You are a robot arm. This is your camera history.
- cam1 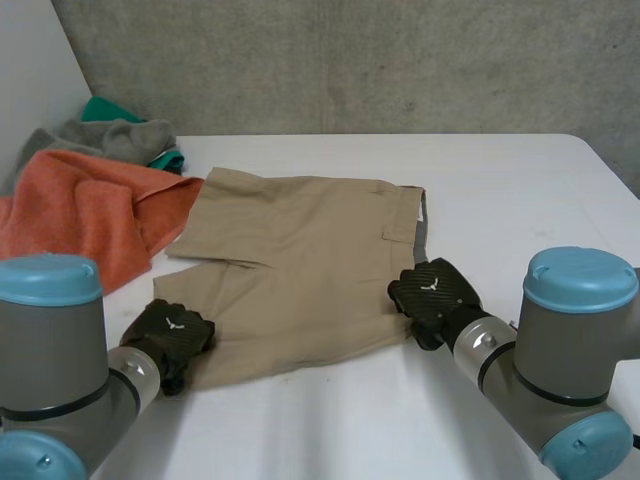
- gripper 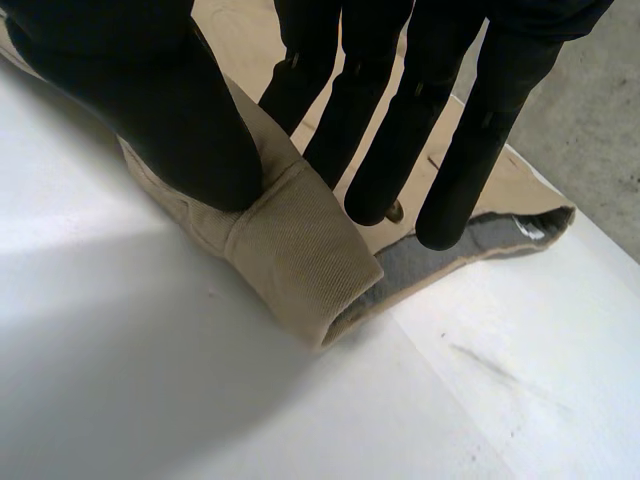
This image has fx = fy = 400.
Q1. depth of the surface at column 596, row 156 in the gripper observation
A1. Roughly 56.1 cm.

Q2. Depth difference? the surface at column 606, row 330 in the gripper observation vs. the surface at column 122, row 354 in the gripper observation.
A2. Roughly 17.1 cm.

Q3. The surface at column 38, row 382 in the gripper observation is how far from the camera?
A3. Roughly 11.2 cm.

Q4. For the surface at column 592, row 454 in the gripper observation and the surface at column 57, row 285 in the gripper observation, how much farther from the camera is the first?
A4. Roughly 6.1 cm.

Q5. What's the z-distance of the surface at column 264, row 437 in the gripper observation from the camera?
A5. Roughly 12.7 cm.

